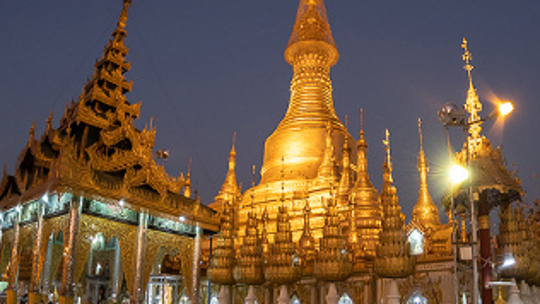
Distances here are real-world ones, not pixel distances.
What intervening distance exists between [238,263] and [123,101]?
1173 cm

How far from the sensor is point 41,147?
22.0 metres

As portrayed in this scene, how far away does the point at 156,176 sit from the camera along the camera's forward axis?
2237 cm

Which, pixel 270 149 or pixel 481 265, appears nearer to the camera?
pixel 481 265

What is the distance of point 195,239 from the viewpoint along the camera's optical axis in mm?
23854

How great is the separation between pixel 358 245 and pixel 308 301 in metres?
3.33

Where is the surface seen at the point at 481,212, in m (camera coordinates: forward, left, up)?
(16.14, -6.62, -1.91)

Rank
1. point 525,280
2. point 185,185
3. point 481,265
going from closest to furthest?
point 481,265
point 525,280
point 185,185

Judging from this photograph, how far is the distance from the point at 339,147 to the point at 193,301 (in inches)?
543

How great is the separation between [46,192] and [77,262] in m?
2.78

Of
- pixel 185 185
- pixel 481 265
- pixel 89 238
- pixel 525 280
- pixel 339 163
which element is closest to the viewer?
pixel 481 265

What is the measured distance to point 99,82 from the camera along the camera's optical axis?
24361 millimetres

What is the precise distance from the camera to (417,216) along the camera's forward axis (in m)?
28.3

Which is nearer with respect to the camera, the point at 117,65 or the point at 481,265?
the point at 481,265

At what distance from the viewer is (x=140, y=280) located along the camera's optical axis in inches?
842

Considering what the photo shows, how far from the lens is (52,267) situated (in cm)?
2305

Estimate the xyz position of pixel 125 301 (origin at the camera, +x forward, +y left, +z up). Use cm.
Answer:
(2207, 591, -622)

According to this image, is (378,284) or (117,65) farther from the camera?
(117,65)

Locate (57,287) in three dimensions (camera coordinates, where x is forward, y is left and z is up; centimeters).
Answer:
(2199, 860, -558)

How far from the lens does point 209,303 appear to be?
26935 mm

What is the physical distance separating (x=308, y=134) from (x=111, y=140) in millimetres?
12774

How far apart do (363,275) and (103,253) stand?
14.6 m

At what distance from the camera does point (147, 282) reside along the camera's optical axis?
21981 millimetres
